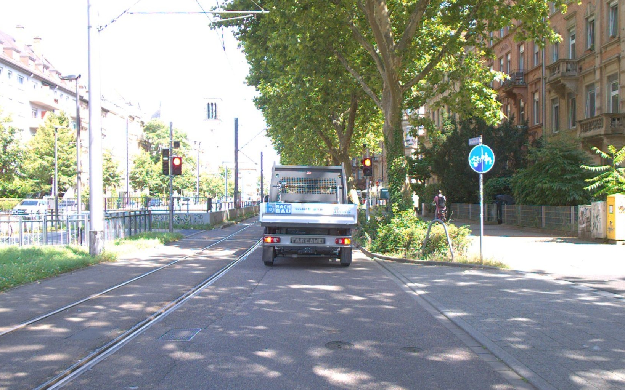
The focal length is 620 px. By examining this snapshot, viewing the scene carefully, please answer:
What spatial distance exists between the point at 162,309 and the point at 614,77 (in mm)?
28278

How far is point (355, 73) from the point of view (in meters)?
27.2

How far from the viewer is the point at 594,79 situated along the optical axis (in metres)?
32.0

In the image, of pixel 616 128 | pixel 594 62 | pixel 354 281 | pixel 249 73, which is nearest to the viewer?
pixel 354 281

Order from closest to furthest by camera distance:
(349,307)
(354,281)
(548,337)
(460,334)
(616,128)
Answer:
1. (548,337)
2. (460,334)
3. (349,307)
4. (354,281)
5. (616,128)

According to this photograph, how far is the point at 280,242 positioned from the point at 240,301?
421 cm

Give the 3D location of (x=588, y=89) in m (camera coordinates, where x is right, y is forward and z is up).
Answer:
(14.85, 33.00, 5.42)

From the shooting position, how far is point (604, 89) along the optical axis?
30645 mm

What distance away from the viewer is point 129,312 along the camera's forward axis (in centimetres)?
820

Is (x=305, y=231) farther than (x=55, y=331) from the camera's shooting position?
Yes

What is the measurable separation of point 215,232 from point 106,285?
17.0m

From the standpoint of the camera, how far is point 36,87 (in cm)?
7429

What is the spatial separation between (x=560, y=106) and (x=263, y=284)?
30133 mm

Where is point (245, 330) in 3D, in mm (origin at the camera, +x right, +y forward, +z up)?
(-778, 7144, -1500)

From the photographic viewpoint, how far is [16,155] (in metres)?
44.7

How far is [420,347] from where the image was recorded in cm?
642

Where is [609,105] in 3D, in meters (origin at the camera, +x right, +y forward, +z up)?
(14.72, 30.48, 4.25)

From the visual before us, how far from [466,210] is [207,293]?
30.3m

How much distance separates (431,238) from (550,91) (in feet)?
85.8

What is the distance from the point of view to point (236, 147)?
45.2 metres

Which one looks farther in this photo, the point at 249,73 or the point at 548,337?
the point at 249,73

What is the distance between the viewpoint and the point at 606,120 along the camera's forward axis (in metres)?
28.5

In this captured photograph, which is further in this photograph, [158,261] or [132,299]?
[158,261]
